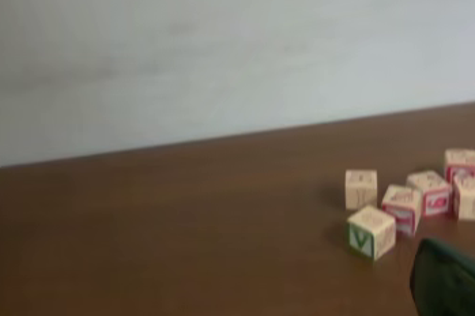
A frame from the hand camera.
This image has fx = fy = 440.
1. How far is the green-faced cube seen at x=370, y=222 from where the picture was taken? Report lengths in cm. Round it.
39 centimeters.
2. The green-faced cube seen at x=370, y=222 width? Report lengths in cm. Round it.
4 centimeters.
